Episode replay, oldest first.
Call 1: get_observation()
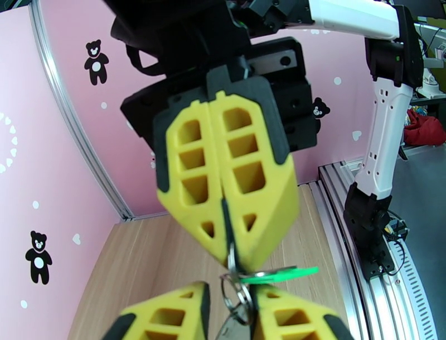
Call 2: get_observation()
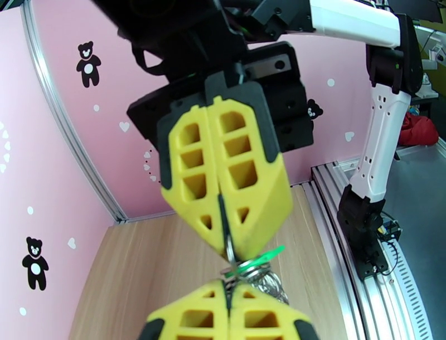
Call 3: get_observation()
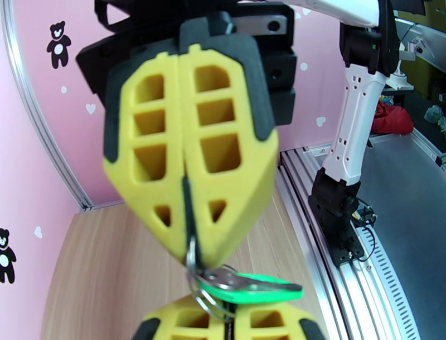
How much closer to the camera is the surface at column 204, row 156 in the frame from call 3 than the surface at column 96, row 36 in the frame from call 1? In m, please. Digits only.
0.453
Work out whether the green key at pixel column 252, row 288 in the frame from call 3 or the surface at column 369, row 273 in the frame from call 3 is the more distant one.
surface at column 369, row 273 in the frame from call 3
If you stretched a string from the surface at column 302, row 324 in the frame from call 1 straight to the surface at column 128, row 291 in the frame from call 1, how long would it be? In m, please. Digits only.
0.588
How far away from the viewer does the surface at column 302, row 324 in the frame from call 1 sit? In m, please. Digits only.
0.066
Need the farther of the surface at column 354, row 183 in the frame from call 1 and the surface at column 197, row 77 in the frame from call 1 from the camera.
surface at column 354, row 183 in the frame from call 1
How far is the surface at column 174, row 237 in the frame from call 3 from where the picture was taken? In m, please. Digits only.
0.054
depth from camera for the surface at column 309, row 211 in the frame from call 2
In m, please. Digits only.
0.575
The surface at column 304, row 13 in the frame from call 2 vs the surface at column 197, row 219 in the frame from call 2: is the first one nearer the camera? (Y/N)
N.
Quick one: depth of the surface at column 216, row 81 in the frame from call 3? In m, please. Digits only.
0.067
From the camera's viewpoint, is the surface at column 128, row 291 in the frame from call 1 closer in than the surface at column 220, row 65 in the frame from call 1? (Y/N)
N.
